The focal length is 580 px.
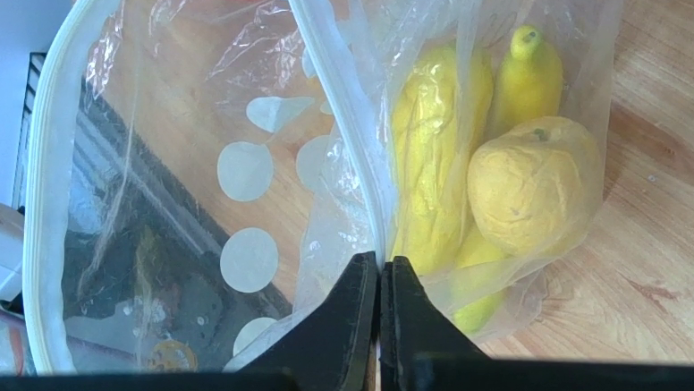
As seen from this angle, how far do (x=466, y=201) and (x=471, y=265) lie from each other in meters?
0.023

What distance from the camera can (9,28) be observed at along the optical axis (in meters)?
0.659

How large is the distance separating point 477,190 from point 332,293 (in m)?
0.066

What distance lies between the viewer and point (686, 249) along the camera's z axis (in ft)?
0.900

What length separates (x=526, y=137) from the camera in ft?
0.541

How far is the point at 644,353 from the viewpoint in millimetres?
297

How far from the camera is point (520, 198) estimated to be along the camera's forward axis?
15.9cm

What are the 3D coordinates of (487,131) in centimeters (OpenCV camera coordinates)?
(4.3, -1.9, 17.5)

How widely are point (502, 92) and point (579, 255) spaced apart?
0.169 meters

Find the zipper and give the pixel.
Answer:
[330, 82]

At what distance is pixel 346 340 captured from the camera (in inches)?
3.59

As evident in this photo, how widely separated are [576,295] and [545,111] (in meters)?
0.170

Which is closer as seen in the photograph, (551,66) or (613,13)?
(551,66)

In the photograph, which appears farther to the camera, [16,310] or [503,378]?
[16,310]

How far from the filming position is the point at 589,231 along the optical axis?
30.4 centimetres

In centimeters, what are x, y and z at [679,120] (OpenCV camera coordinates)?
(16.0, -3.6, 26.7)

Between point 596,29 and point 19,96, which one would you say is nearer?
point 596,29

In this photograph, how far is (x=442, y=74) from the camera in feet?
0.524
